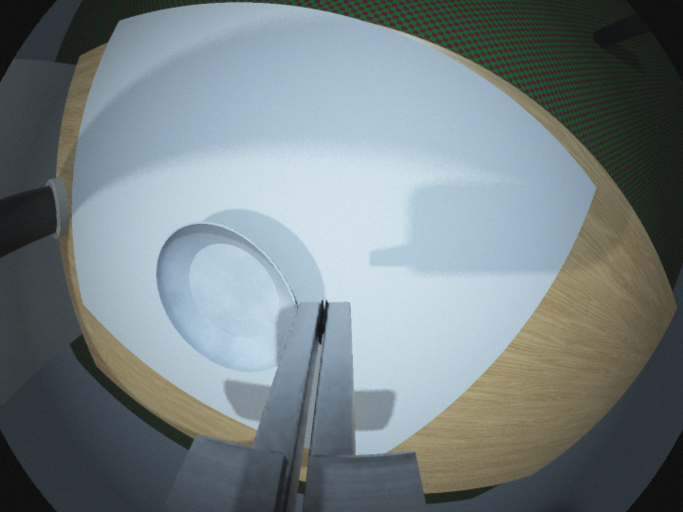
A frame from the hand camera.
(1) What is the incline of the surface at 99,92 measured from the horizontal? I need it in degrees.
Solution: About 0°.
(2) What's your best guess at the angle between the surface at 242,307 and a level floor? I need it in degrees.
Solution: About 0°.
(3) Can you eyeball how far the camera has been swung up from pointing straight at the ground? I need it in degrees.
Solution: About 20°.
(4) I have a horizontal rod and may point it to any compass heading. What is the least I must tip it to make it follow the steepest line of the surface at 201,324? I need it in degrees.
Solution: About 40°.
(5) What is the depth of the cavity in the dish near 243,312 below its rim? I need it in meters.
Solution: About 0.02 meters.
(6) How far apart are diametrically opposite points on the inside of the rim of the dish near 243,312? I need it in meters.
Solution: About 0.12 meters.
